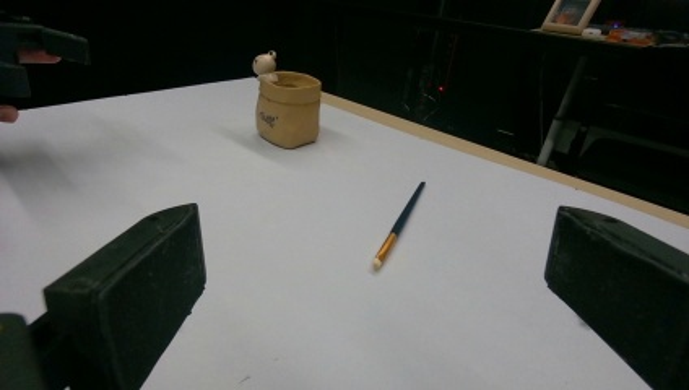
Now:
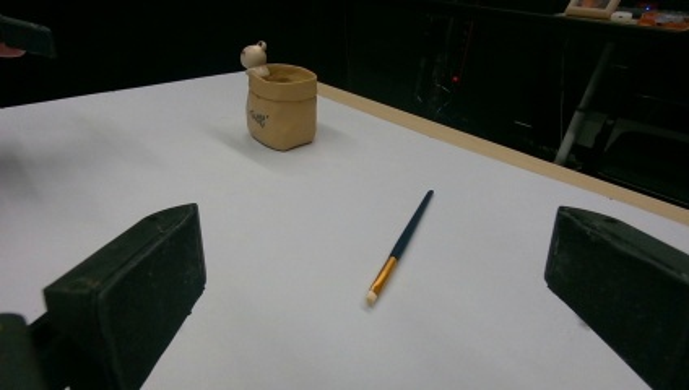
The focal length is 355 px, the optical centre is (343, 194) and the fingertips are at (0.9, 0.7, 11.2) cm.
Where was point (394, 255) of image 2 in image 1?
[394, 231]
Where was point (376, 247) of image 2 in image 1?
[376, 225]
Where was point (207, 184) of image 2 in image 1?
[224, 177]
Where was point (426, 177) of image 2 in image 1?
[420, 173]
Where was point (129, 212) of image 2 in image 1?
[155, 200]
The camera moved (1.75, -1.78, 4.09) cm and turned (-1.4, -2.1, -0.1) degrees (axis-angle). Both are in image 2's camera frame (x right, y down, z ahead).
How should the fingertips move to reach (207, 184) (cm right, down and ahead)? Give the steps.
Match in image 1: (224, 177)
Lens distortion: small
Corrected for the turn = (224, 177) rotated by (1.4, 2.1, 0.1) degrees = (238, 168)
Shift in x = 238 − 207 = 31 px
Pixels from centre = 238 − 343 = -105 px
Depth = (focal length × move right − pixels from centre × move ahead) ÷ shift = (355 × 1.75 − (-105) × 4.09) ÷ 31 = (621.25 − (-429.45)) ÷ 31 = 1050.7 ÷ 31 = 33.9 cm
Right of the camera = (x − centre x) × depth ÷ focal length = (207 − 343) × 33.9 ÷ 355 = -13.0 cm
Down from the camera = (y − centre y) × depth ÷ focal length = (184 − 194) × 33.9 ÷ 355 = -1.0 cm
Offset = (right, down, depth) − fingertips = (-13.0, -1.0, 33.9) − (0.9, 0.7, 11.2) = (-13.9, -1.7, 22.7) cm
Between the fingers? no
